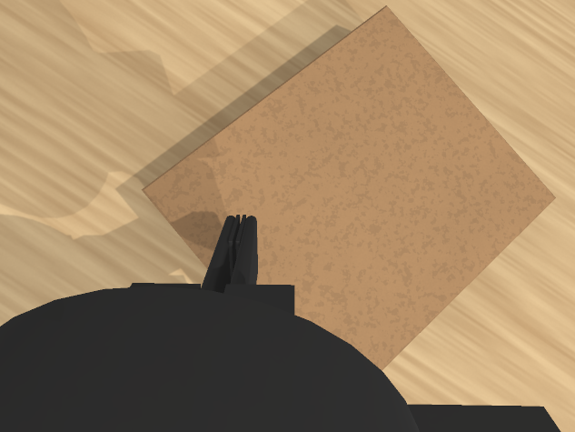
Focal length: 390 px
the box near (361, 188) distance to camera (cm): 14.1
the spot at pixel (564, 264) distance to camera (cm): 17.2
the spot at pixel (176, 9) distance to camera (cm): 16.8
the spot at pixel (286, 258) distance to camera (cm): 13.5
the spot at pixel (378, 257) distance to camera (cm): 13.8
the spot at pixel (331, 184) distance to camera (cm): 14.0
